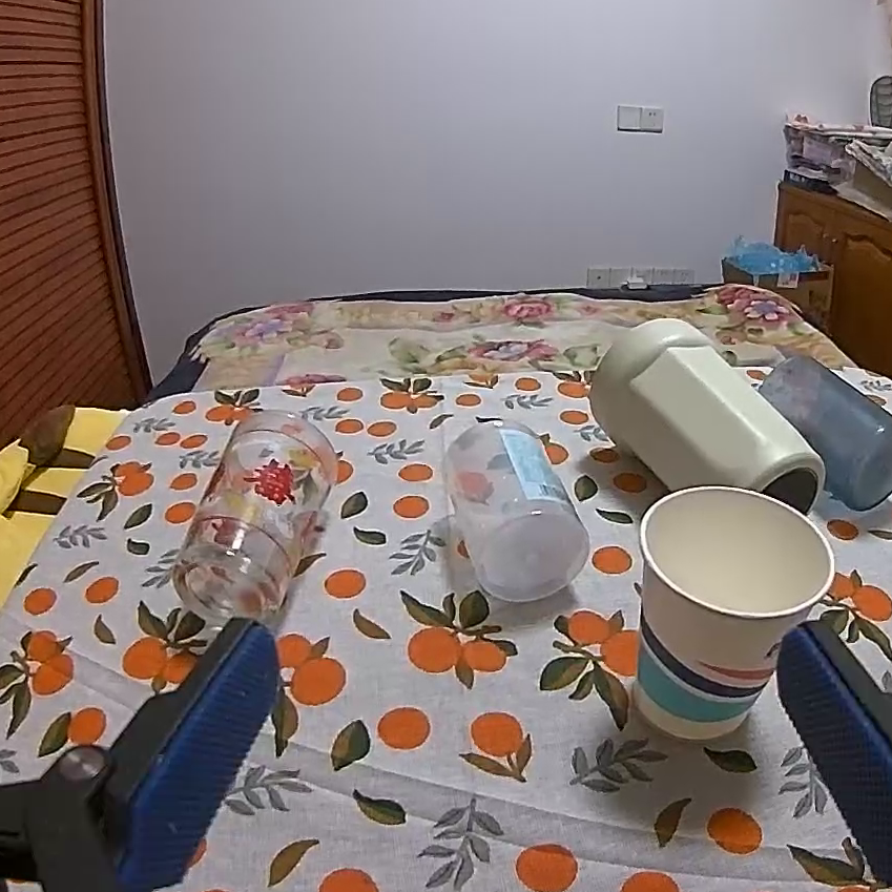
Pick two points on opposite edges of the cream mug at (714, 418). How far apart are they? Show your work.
True span ≈ 7.4 cm
Edges: (655, 476), (751, 384)
Span in the image = √((751 - 655)² + (476 - 384)²) = 133 px
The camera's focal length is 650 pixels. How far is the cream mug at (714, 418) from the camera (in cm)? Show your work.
Distance = focal length · true span / span in the image = 650 · 7.4 / 133 = 36.2 cm
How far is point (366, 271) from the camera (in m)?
2.17
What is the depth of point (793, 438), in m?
0.31
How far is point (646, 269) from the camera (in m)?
2.35
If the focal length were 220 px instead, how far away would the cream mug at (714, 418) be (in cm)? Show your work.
Distance = focal length · true span / span in the image = 220 · 7.4 / 133 = 12.2 cm
